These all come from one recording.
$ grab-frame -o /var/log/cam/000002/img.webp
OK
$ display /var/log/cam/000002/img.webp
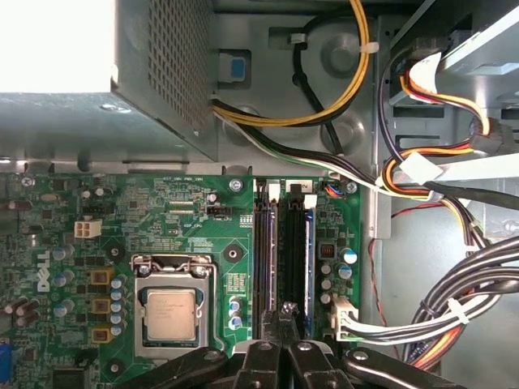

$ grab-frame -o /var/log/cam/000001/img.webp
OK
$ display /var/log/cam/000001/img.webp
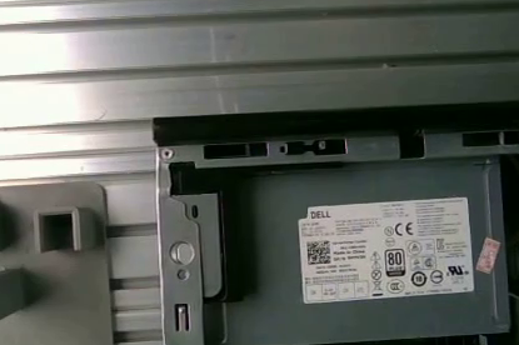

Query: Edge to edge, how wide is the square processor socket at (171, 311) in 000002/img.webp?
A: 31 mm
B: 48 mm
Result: A: 31 mm
